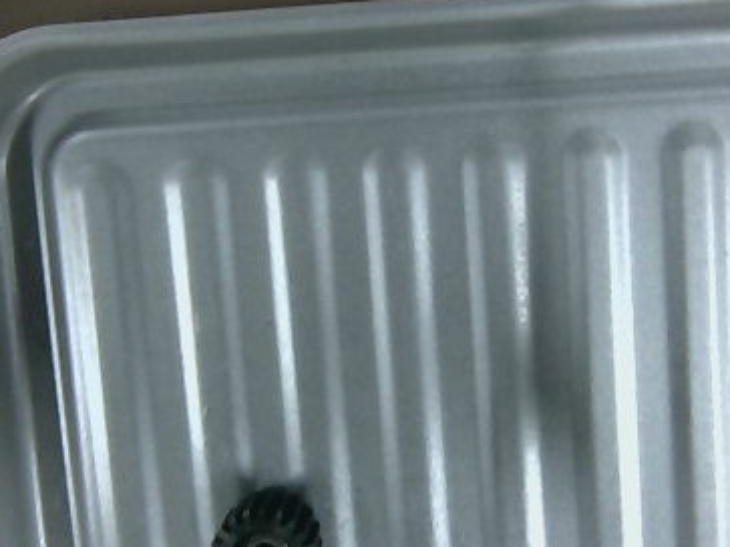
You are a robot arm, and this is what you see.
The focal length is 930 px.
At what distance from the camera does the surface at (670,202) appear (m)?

~0.182 m.

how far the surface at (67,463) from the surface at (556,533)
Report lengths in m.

~0.103 m.

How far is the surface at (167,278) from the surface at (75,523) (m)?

~0.056 m.

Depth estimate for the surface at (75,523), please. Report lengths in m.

~0.202 m.

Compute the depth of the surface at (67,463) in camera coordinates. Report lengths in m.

~0.201 m.

